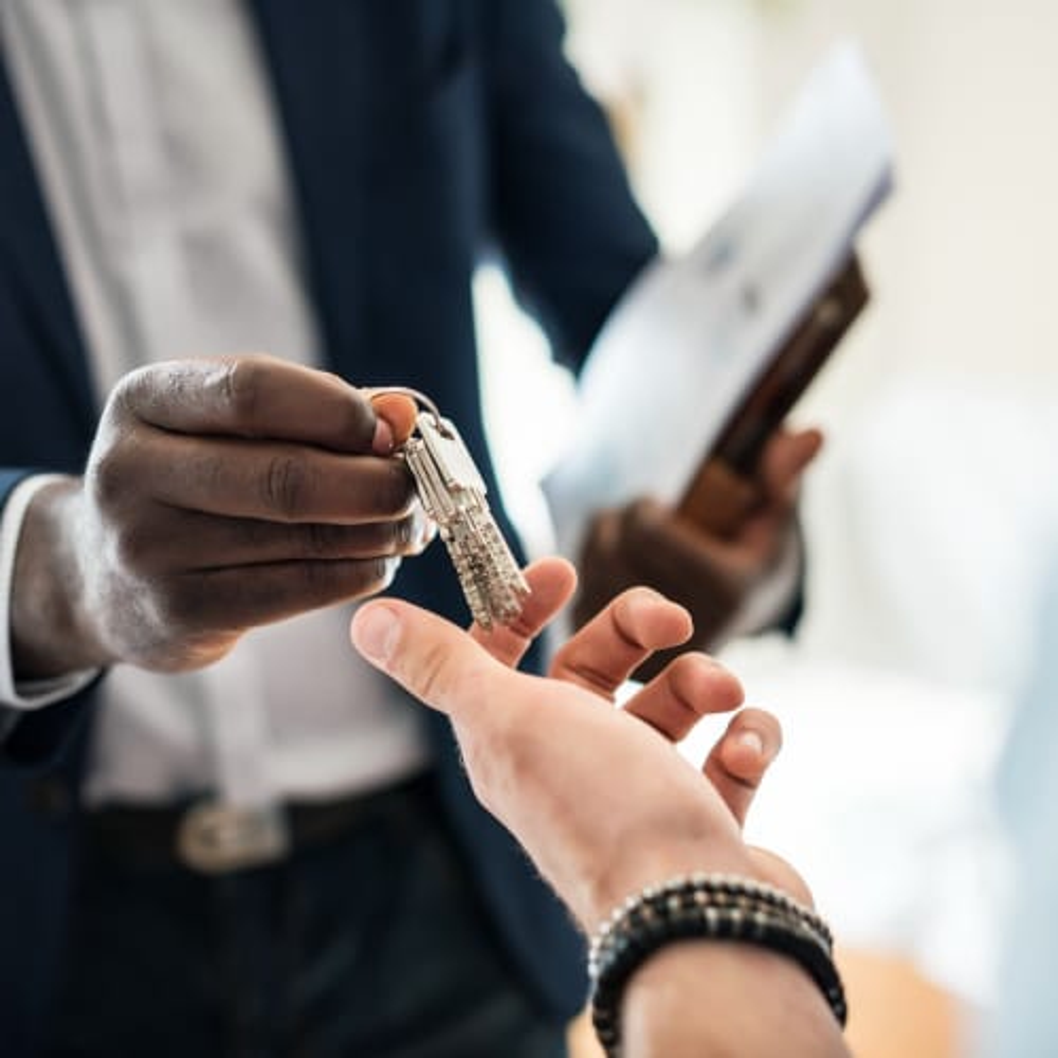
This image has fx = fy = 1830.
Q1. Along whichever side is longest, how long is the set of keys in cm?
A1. roughly 8.7 centimeters

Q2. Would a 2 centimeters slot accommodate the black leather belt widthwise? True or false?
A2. false

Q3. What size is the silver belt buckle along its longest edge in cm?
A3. roughly 5.8 centimeters

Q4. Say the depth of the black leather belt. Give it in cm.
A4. roughly 94.0 centimeters

